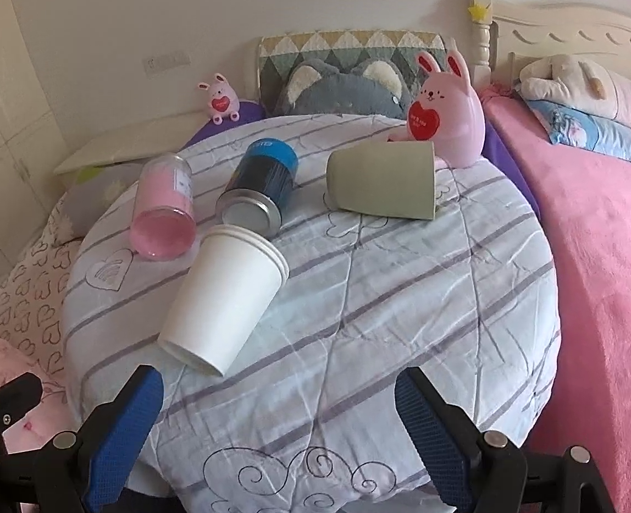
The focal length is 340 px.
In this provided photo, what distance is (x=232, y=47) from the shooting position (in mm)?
1172

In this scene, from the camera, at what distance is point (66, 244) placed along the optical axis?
108.7 centimetres

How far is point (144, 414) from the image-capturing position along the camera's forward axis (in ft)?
0.299

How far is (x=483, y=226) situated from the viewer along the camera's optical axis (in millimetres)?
309

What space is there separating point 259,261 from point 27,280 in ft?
4.268

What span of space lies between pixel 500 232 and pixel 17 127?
7.070ft

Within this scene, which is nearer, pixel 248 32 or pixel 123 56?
pixel 248 32

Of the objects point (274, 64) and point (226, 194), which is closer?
point (226, 194)

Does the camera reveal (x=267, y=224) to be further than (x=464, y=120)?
No

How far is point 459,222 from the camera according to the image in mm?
316

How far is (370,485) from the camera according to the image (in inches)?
6.65

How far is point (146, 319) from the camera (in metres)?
0.260

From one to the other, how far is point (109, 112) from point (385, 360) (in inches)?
74.37

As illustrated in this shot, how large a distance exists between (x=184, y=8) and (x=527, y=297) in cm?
150.5

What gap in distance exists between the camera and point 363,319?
0.797ft

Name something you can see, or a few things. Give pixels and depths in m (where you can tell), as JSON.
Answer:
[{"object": "blue-black can", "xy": [259, 188], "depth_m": 0.294}, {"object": "pink bunny toy", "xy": [446, 109], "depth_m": 0.351}, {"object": "grey-green cup", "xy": [383, 180], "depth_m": 0.296}, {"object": "pink clear tumbler", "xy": [164, 213]}, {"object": "pink bed", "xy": [625, 290]}]

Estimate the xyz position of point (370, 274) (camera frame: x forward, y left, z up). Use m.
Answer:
(0.276, -0.045, -0.014)

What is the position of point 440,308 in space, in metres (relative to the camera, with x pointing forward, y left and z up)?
(0.243, -0.095, -0.037)
